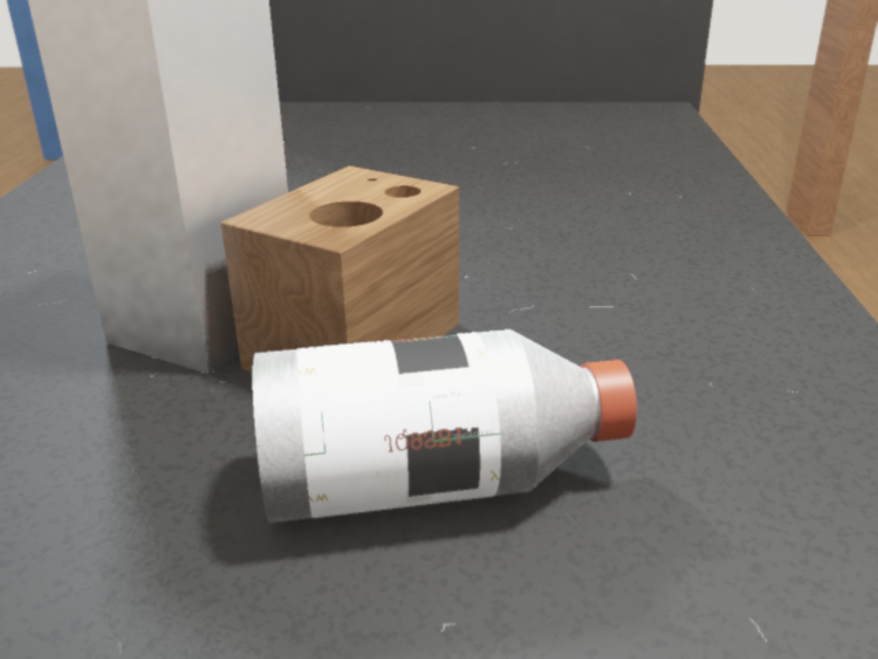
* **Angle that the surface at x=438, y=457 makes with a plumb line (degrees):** 9 degrees
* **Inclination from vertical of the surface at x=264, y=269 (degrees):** 0 degrees
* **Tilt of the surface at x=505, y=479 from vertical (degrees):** 18 degrees
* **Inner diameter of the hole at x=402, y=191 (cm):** 1.8 centimeters
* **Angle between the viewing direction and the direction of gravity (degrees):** 62 degrees
